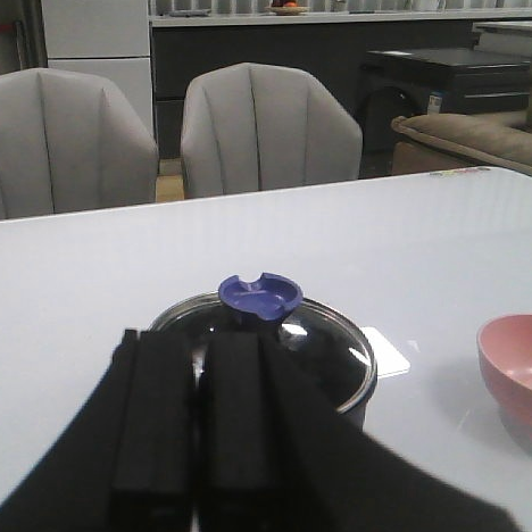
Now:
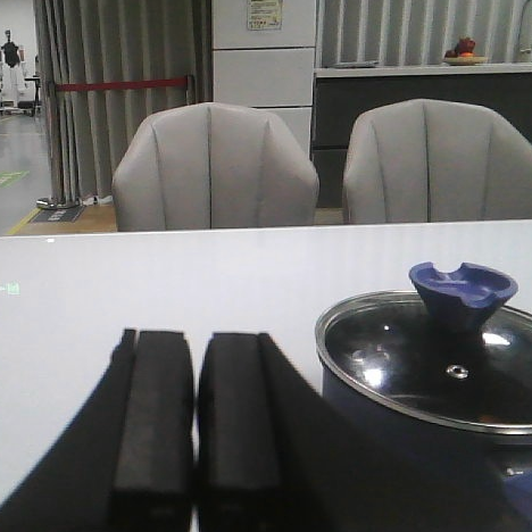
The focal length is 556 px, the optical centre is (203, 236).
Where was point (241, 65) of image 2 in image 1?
[73, 13]
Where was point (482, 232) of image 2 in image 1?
[299, 199]
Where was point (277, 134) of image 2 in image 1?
[113, 103]
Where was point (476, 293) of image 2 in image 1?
[273, 302]
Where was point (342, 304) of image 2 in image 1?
[172, 309]
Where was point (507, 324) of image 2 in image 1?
[304, 317]
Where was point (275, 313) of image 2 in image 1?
[117, 305]
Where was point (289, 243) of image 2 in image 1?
[129, 225]
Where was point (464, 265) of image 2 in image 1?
[263, 275]
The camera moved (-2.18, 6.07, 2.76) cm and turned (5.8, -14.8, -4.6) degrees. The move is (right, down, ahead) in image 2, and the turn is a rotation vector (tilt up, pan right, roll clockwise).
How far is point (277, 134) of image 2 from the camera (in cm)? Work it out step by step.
Match in image 1: (113, 103)
Lens distortion: small
With the camera's turn undone = (113, 103) rotated by (-5.8, 14.8, 4.6) degrees = (266, 161)
Disparity in y = 161 - 134 = 27 px
Pixels from centre = 161 - 236 = -75 px
Depth = (focal length * move down - pixels from centre * move ahead) / disparity = (556 * 6.07 - (-75) * 2.76) / 27 = (3374.92 - (-207)) / 27 = 3581.92 / 27 = 132.7 cm
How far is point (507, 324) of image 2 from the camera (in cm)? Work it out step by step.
Match in image 1: (304, 317)
Lens distortion: small
With the camera's turn undone = (304, 317) rotated by (-5.8, 14.8, 4.6) degrees = (457, 400)
Disparity in y = 400 - 324 = 76 px
Pixels from centre = 400 - 236 = 164 px
Depth = (focal length * move down - pixels from centre * move ahead) / disparity = (556 * 6.07 - 164 * 2.76) / 76 = (3374.92 - 452.64) / 76 = 2922.28 / 76 = 38.5 cm
